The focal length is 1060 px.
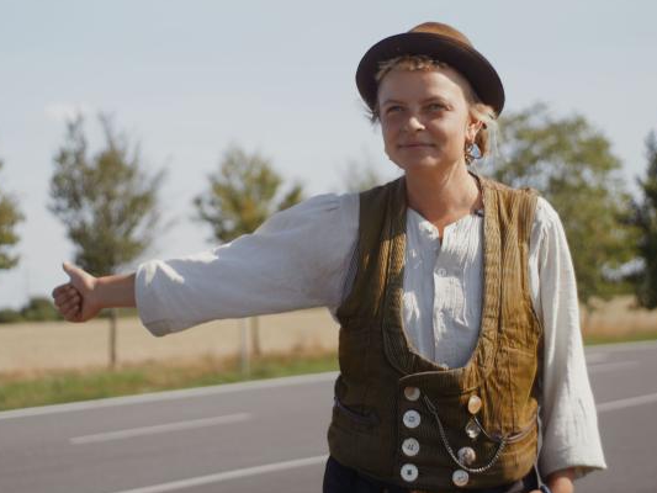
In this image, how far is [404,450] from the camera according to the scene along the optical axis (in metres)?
2.41

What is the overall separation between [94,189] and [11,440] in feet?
39.9

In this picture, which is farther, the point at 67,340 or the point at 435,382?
the point at 67,340

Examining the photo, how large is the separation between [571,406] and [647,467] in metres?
7.34

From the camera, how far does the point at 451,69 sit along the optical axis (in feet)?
8.76

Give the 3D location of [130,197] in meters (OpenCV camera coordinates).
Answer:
(-4.32, -1.06, 22.99)

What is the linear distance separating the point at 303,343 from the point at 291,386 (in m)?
9.41

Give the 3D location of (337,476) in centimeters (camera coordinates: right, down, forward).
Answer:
(2, 55, 255)

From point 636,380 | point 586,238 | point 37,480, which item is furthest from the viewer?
point 586,238

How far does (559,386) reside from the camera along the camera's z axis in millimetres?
2638

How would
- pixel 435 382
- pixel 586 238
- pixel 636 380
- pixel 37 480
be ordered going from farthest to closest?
pixel 586 238 → pixel 636 380 → pixel 37 480 → pixel 435 382

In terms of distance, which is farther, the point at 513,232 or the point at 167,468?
the point at 167,468

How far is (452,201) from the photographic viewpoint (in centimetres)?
269

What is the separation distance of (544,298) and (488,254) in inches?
7.6

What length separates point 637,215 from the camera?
4567 cm

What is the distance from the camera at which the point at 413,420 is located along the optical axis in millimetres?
2409

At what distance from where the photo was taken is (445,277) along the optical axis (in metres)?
2.58

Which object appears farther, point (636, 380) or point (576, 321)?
point (636, 380)

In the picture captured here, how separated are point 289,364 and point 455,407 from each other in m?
19.0

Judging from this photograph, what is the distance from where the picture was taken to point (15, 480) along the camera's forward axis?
353 inches

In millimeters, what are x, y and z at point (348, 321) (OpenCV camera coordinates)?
(48, 181, 2571)

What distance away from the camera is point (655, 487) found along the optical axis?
28.0ft

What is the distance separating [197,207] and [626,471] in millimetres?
18169
